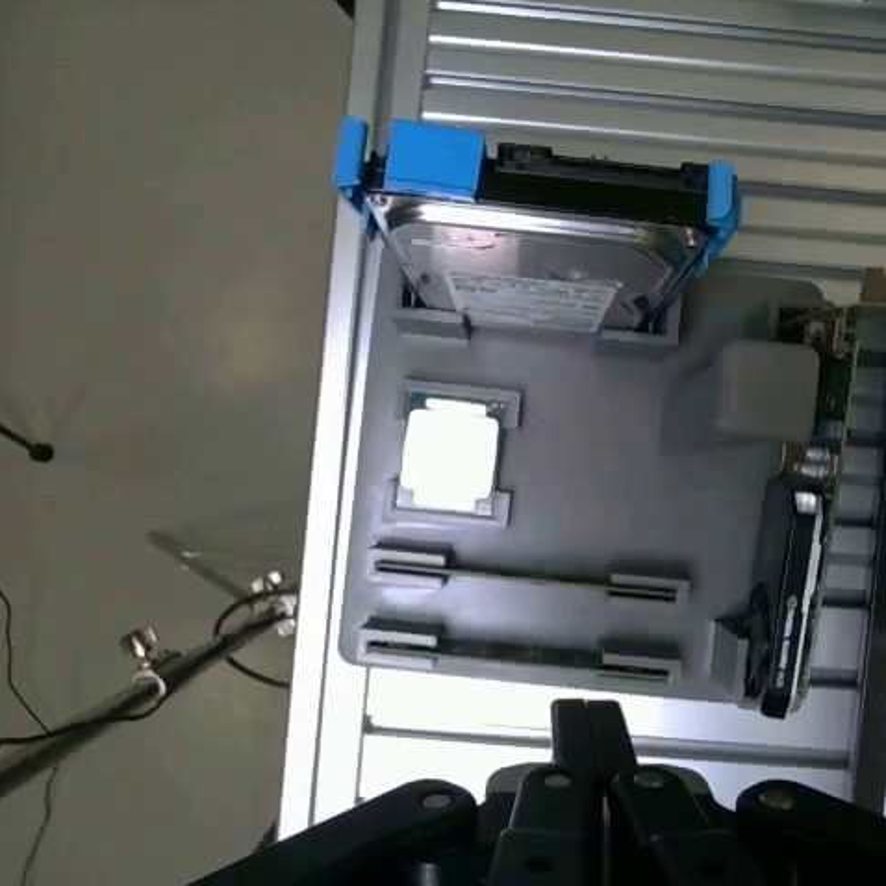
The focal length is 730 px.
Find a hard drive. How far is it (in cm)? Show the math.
Pixel: (527, 238)
Endpoints: (362, 212), (713, 258)
Size in pixels = √((713 - 362)² + (258 - 212)²) = 354 px
Real size ≈ 10.9 cm
Depth = focal length × real size / size in pixels = 730 × 10.9 / 354 = 22.5 cm
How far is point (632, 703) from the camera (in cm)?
35.5
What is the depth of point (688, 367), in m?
0.35
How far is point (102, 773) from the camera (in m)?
1.21
